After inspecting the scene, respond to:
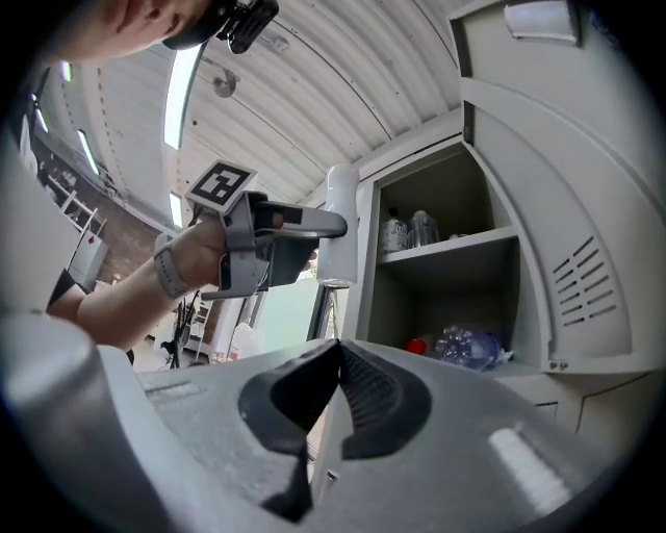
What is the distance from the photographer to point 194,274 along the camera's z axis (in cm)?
14.0

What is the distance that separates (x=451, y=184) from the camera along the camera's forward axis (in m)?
0.34

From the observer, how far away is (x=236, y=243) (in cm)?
14.5

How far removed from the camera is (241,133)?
1.18 meters

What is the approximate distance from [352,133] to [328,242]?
144.2cm

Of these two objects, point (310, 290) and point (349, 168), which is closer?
point (349, 168)

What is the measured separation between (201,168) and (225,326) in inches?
115.84

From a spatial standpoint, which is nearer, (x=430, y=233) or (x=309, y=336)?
(x=430, y=233)

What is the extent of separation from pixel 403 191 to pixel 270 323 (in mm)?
2223

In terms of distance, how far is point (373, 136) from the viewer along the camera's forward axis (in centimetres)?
111.8

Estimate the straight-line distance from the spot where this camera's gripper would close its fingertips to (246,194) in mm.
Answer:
158

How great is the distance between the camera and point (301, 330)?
4.969 ft

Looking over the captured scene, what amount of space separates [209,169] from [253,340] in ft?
4.07

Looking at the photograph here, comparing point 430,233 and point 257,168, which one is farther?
point 257,168

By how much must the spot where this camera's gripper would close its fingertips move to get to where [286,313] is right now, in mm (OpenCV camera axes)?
(-588, 561, 1719)

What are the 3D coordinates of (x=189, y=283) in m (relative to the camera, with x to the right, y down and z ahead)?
(-0.164, 0.023, 0.139)

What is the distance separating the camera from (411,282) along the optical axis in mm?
412

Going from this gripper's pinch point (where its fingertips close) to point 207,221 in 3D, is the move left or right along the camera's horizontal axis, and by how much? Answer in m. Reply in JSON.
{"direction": "left", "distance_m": 0.141}

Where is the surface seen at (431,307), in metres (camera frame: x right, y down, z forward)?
(0.336, 0.155, 0.493)

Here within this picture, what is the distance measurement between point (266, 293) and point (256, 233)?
2.66 meters

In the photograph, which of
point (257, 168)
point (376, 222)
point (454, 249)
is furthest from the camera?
point (257, 168)

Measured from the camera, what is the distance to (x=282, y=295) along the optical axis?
2.10 meters

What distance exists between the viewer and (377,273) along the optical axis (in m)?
0.32

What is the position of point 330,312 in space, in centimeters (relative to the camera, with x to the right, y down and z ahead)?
(-4.7, 45.0, 139.7)

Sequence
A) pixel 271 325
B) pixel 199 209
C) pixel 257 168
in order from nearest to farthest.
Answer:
pixel 199 209 → pixel 257 168 → pixel 271 325

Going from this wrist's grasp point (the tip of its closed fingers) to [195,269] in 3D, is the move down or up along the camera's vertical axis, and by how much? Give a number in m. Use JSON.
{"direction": "up", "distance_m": 0.047}

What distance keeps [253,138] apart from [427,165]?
1722mm
